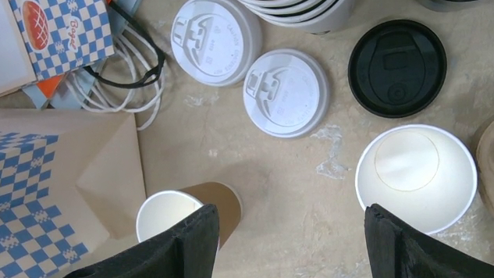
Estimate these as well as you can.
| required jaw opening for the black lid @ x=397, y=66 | 8.6 centimetres |
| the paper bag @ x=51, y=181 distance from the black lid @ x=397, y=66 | 35.5 centimetres |
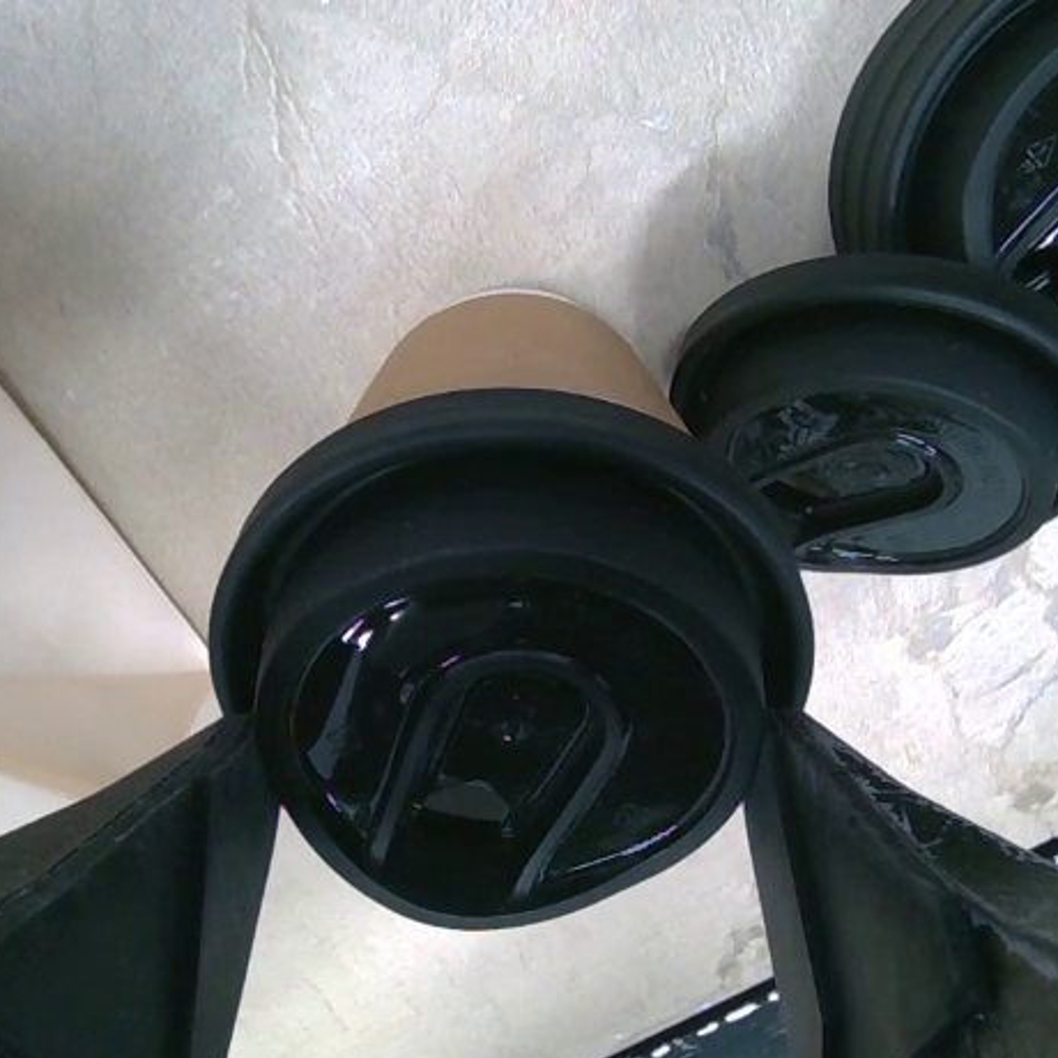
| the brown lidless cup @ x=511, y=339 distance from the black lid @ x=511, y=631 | 7.1 centimetres |
